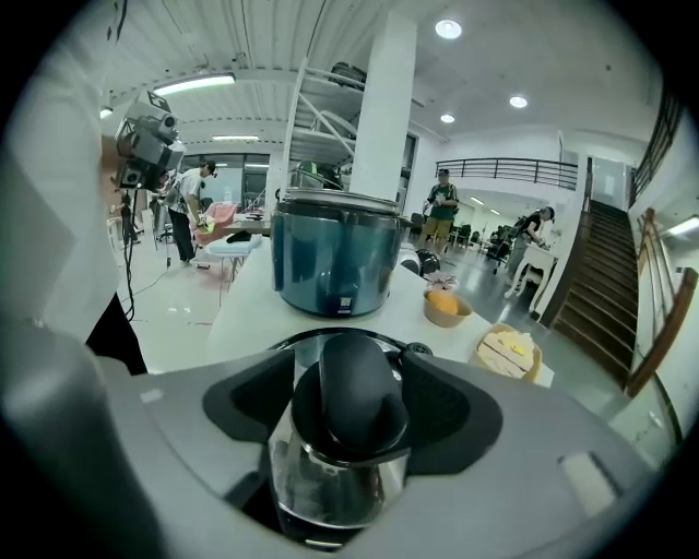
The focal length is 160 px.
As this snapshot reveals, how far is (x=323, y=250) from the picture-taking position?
231 mm

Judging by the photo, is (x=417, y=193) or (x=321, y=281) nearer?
(x=321, y=281)

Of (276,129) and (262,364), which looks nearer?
(262,364)

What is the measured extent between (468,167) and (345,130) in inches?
264.04

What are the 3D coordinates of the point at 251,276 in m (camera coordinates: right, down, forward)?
(-0.270, 0.005, 0.418)

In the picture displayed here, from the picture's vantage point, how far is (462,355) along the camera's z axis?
9.81 inches

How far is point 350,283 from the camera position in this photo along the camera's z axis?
0.25 m

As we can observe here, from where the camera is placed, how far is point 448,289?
372 millimetres

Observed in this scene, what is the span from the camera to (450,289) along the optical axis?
37.6 centimetres

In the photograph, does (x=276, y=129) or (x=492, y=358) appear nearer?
(x=492, y=358)

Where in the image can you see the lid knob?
(350, 403)

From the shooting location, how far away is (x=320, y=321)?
297 mm

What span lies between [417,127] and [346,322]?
7.68 m

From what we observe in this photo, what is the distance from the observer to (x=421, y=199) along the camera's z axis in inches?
234.13

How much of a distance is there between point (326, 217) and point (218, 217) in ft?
10.95

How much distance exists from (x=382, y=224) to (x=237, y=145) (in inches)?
256.11

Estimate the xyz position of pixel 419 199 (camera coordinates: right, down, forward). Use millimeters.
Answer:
(2791, -3014, 5941)

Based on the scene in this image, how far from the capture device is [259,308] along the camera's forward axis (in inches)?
11.89
